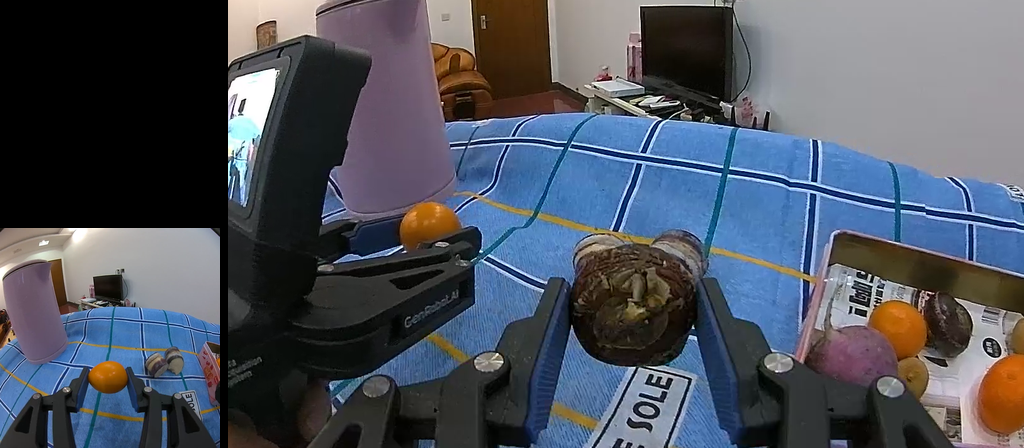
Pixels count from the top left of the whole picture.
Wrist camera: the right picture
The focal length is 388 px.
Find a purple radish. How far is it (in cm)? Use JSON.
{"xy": [852, 353], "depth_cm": 13.5}
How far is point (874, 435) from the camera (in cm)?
5.1
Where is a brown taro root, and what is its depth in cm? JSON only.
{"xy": [633, 306], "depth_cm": 10.3}
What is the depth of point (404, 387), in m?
0.066
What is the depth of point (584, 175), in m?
0.360
